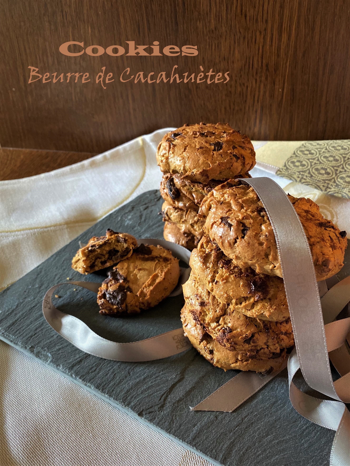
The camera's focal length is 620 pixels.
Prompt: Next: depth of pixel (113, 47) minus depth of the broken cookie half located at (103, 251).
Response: ~5.8 inches.

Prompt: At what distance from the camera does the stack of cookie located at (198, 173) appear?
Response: ~16.6 inches.

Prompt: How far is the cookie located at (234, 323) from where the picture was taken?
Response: ~14.7 inches.

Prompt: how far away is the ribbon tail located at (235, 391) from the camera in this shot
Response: ~15.0 inches.

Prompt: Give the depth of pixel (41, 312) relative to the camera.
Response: ~17.8 inches.

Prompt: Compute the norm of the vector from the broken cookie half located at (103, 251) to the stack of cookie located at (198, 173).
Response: ~3.5 inches.

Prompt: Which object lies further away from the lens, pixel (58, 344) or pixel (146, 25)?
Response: Pixel (146, 25).

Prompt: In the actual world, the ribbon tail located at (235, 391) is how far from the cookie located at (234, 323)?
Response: ~1.7 inches.

